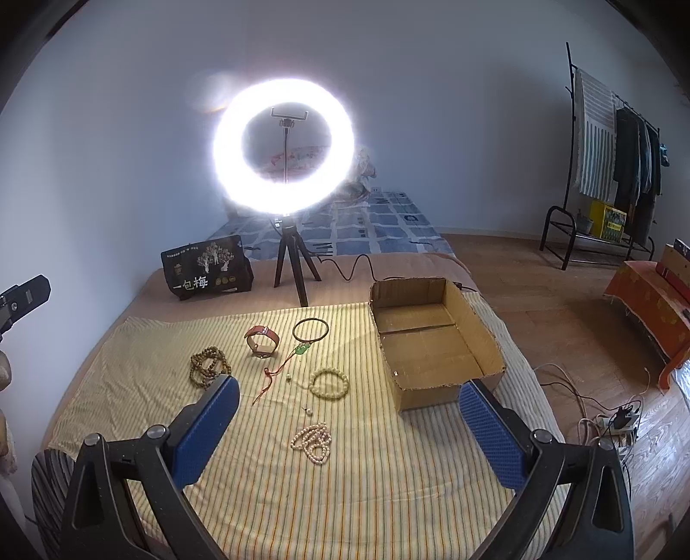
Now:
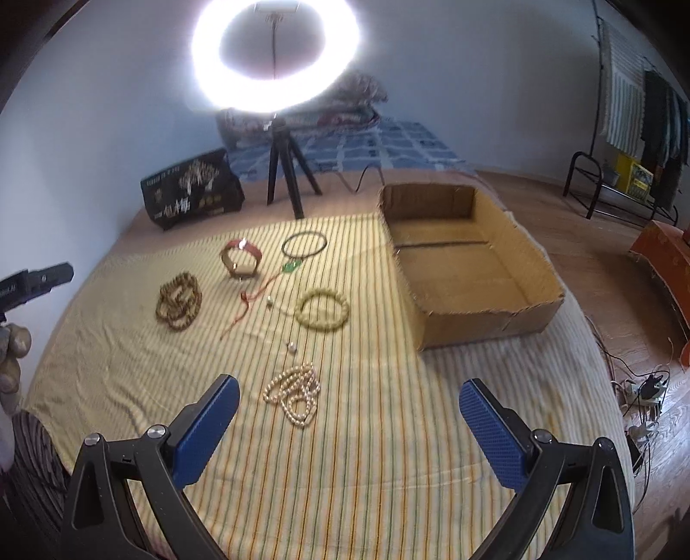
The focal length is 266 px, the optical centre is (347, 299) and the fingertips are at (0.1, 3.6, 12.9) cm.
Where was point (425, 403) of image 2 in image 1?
[403, 447]
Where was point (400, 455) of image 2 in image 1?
[388, 480]
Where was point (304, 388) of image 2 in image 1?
[320, 439]
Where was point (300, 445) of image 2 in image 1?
[320, 476]
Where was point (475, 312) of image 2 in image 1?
[435, 386]
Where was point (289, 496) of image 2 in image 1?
[314, 510]
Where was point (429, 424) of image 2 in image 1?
[407, 460]
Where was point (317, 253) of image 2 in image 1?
[322, 337]
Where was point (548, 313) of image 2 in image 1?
[494, 381]
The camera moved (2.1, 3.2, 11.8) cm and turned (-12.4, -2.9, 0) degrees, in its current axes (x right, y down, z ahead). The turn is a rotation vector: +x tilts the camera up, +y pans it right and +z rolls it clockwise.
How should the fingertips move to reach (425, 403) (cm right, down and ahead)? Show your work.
Same point in image 1: (403, 447)
Lens distortion: too large to triangulate
Depth: about 21.6 cm
Right of the camera: about 6.9 cm
Down from the camera: about 9.3 cm
Offset = (right, down, depth) - fingertips = (6.9, 9.3, 21.6) - (0.1, 3.6, 12.9) = (6.8, 5.7, 8.7) cm
Would closing now pinch that exact spot? no
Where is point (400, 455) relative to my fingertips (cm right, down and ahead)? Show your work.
Same point in image 1: (388, 480)
Lens distortion: too large to triangulate
Depth: about 18.6 cm
Right of the camera: about 4.4 cm
Down from the camera: about 12.6 cm
Offset = (right, down, depth) - fingertips = (4.4, 12.6, 18.6) - (0.1, 3.6, 12.9) = (4.3, 9.0, 5.7) cm
Would closing now pinch that exact spot? no
